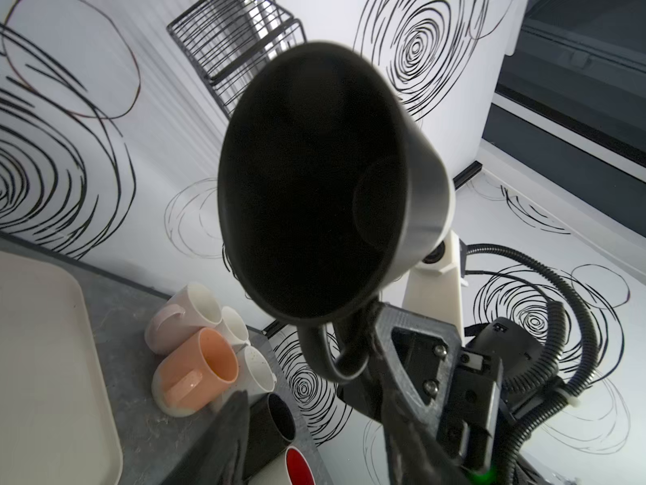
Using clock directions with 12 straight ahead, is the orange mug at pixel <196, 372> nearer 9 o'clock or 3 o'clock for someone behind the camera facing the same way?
9 o'clock

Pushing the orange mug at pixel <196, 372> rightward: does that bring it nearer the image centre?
yes

